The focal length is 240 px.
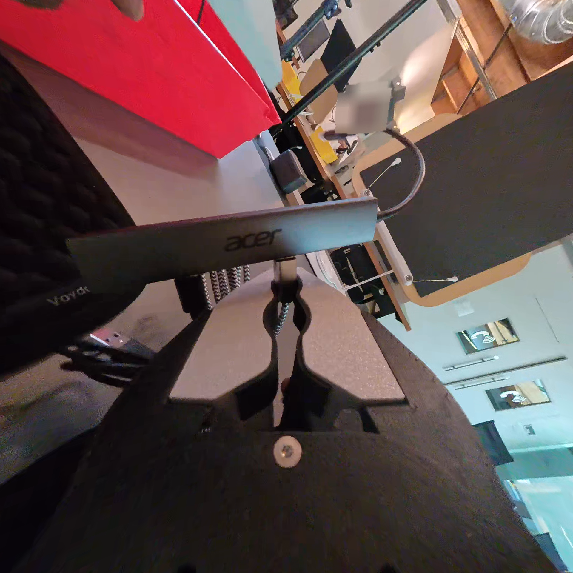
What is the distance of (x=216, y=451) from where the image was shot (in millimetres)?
50

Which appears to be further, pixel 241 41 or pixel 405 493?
pixel 241 41

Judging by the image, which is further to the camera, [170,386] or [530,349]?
[530,349]

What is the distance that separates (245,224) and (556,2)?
12.160ft

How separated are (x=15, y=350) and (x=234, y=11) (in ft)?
0.47

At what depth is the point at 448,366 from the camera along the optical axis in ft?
14.40

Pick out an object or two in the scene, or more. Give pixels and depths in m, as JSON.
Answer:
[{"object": "loose USB plug", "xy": [108, 339], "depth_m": 0.136}, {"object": "hub", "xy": [186, 251], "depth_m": 0.093}]

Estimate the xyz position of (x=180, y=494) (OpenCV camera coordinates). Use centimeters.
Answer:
(-1.9, 3.8, 4.4)

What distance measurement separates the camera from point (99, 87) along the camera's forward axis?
0.667 feet

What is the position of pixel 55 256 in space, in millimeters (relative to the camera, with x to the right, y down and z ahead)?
(-114, -15, 118)

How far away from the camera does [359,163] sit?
1.643 ft

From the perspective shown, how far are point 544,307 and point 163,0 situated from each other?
5.45 m

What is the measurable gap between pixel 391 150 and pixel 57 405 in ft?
1.95

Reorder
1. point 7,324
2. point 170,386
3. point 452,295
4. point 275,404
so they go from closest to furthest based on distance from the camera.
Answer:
point 170,386
point 7,324
point 275,404
point 452,295

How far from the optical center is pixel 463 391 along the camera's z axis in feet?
14.30

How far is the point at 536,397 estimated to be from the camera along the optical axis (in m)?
3.98

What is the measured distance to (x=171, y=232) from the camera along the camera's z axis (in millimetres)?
87

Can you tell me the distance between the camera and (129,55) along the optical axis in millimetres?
186
